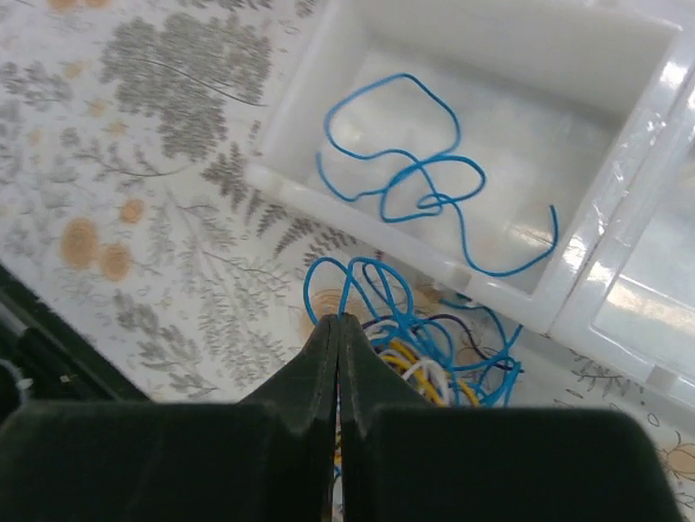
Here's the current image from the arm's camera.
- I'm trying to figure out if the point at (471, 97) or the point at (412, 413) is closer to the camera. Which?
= point at (412, 413)
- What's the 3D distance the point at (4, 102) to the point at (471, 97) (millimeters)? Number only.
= 394
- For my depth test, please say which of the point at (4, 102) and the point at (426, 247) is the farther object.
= point at (4, 102)
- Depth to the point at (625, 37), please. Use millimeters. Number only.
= 168
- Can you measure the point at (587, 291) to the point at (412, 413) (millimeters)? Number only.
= 145
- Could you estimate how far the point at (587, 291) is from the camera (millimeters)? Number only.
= 157
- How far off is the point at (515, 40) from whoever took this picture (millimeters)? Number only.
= 207
